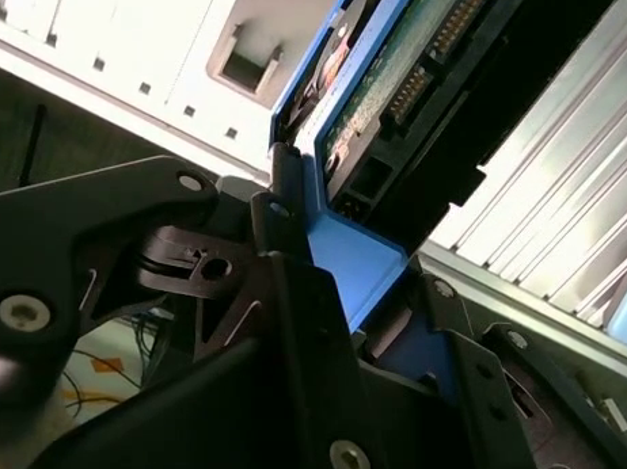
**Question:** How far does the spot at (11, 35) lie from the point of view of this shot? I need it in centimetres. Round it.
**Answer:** The spot at (11, 35) sits about 41 centimetres away.

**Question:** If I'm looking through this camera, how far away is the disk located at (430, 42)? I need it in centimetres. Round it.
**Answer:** Around 12 centimetres.

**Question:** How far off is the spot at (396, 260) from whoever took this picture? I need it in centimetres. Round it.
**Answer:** Around 13 centimetres.

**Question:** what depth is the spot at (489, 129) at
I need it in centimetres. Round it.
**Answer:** Around 12 centimetres.

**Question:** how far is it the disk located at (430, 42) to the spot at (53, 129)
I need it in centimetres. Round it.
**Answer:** I'd say 135 centimetres.

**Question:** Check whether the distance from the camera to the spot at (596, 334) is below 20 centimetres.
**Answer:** No

